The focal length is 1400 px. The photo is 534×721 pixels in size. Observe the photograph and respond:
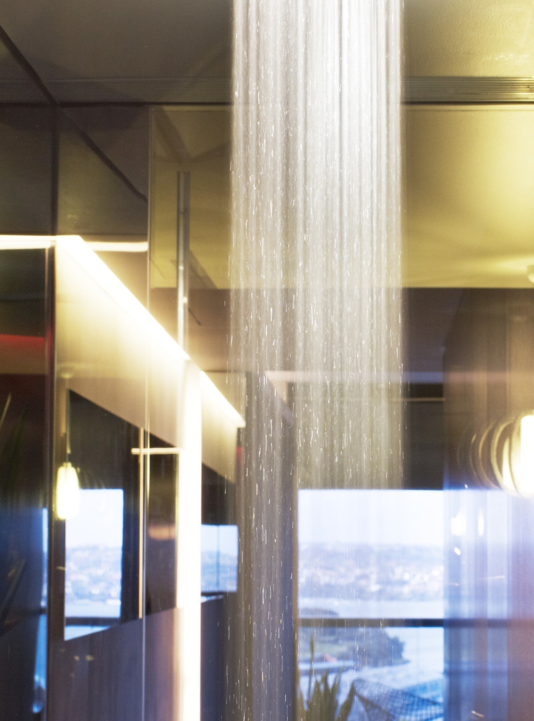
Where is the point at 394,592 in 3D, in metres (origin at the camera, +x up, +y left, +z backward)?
(-0.33, -0.18, -2.02)

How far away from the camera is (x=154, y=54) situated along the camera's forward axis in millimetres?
2110

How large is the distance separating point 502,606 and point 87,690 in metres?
0.62

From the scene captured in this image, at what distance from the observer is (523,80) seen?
2.05m

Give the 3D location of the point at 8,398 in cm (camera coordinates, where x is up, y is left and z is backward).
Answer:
(-6, 38, -212)

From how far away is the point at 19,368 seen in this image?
2.13 m

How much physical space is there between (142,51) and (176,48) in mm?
52

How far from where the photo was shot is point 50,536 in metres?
2.09

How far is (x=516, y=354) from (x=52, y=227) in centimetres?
72

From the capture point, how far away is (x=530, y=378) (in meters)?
2.04

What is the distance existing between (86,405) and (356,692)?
0.57 m

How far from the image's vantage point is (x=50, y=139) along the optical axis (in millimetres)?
2154

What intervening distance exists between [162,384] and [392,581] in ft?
1.44

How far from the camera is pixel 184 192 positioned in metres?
2.08

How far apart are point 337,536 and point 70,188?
657 mm

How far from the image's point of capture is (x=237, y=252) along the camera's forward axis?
2.04 m

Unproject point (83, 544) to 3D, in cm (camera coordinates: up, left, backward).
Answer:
(-27, 27, -207)

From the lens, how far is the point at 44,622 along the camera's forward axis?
6.85ft
